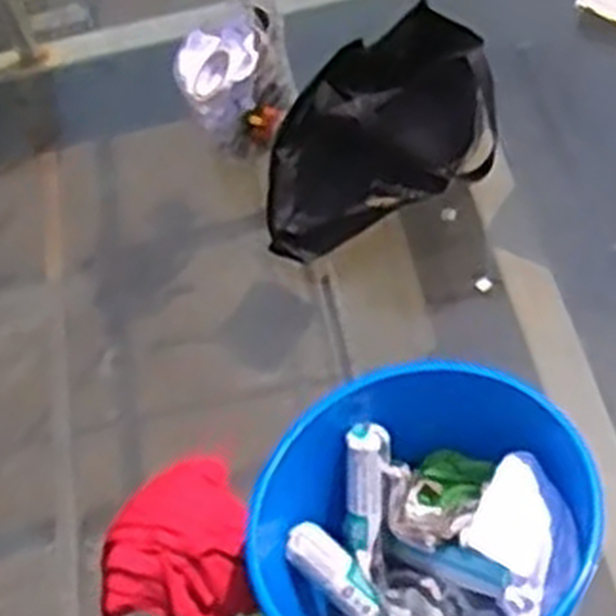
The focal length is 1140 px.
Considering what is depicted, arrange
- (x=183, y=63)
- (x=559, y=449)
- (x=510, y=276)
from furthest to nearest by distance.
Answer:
(x=510, y=276), (x=183, y=63), (x=559, y=449)

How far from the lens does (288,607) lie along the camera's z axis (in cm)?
126.0

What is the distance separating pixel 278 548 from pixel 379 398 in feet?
0.647

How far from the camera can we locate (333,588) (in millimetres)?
1271

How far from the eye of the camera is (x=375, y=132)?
5.479ft

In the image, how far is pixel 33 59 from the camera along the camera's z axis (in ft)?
9.204

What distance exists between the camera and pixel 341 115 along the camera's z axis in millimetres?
1669

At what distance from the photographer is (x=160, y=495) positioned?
134.1 cm

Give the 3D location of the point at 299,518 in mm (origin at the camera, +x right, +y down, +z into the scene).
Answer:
(-8, 233, 1296)

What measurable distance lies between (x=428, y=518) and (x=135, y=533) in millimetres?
333

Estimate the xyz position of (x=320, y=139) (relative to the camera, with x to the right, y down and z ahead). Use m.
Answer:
(0.019, -0.256, 1.718)

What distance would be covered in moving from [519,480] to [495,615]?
142 millimetres

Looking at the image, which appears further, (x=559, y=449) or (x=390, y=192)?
(x=390, y=192)

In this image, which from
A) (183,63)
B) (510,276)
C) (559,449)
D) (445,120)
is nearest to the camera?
(559,449)

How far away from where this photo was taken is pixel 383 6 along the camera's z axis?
270.8 centimetres

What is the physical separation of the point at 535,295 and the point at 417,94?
2.419 feet

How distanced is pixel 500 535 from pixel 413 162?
69.0 cm

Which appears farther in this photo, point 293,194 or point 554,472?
point 293,194

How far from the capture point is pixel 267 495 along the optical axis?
1261 mm

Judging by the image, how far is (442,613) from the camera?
1247 millimetres

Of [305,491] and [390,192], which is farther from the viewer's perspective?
[390,192]

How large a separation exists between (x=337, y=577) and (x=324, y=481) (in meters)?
0.104

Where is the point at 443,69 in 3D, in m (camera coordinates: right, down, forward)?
(0.199, -0.349, 1.632)
